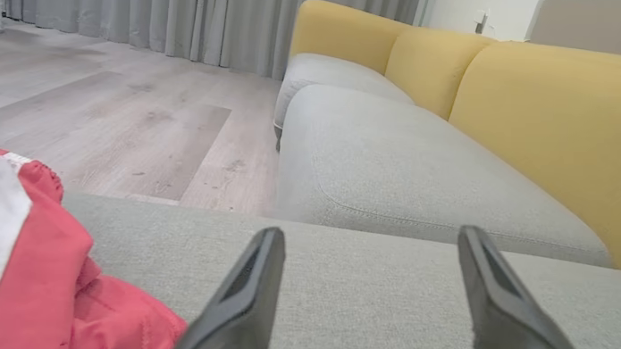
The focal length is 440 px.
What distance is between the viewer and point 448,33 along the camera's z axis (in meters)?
1.980

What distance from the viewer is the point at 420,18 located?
11.157 ft

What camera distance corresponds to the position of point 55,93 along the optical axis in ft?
6.473

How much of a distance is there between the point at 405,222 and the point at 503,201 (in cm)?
21.8

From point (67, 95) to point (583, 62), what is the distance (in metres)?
1.951

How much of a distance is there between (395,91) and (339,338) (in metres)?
1.767

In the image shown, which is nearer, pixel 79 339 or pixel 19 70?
pixel 79 339

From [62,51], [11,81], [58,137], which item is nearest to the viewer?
[58,137]

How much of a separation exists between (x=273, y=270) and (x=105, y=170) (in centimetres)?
138.6

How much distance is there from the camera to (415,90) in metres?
2.082

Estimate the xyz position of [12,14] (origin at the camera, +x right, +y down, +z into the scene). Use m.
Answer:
(-2.113, -1.137, 3.418)

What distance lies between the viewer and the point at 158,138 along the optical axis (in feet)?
5.592

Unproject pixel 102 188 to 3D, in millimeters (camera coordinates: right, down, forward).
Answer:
(-550, 41, 1235)

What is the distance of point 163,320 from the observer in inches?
9.57

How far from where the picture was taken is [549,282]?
410 mm

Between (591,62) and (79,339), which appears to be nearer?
(79,339)

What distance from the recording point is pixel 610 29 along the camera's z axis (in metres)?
1.317

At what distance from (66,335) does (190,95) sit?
2.352 meters

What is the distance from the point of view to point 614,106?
830 mm

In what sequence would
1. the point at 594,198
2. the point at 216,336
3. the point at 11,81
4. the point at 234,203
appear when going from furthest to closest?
the point at 11,81, the point at 234,203, the point at 594,198, the point at 216,336

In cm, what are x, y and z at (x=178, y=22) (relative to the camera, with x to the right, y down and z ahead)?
(-98.1, -113.8, 351.1)

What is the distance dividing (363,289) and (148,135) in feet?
5.067

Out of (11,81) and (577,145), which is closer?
(577,145)
